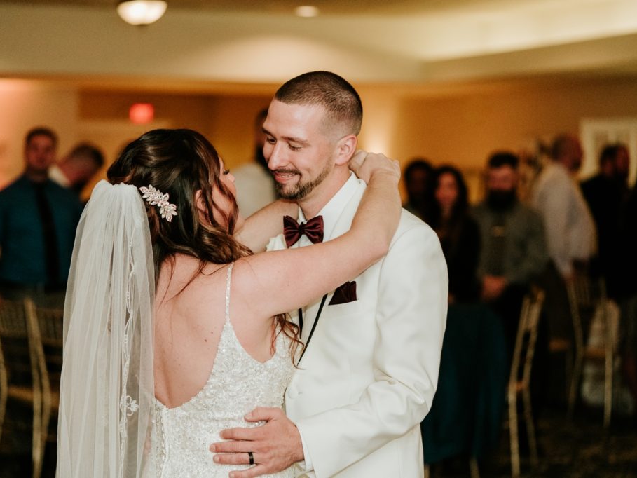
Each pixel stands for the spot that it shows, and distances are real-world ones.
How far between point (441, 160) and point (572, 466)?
17.4 feet

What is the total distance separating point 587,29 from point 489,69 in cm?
89

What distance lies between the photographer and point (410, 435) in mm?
2233

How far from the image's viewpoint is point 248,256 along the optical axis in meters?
2.06

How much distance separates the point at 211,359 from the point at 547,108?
7.32 meters

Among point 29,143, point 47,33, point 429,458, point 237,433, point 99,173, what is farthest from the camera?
point 99,173

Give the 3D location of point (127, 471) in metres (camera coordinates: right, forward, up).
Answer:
(-0.47, 2.17, -0.58)

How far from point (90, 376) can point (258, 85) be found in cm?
607

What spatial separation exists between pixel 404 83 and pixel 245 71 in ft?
5.26

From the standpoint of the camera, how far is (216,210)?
2.11 meters

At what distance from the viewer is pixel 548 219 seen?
23.6 feet

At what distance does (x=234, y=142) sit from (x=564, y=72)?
269 inches

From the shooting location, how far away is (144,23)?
20.4ft

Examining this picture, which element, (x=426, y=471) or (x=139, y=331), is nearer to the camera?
(x=139, y=331)

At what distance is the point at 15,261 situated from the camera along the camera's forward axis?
5.31 metres

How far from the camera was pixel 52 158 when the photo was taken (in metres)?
5.61

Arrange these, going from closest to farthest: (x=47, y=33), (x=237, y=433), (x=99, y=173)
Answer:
1. (x=237, y=433)
2. (x=47, y=33)
3. (x=99, y=173)

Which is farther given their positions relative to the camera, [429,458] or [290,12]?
[290,12]

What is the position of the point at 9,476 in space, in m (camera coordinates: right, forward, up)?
(-1.75, 4.94, -1.35)

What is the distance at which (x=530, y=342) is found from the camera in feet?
16.7

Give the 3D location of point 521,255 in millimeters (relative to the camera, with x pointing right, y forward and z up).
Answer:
(1347, 5845, -109)

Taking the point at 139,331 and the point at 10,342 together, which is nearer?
the point at 139,331

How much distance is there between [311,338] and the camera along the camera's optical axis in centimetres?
222
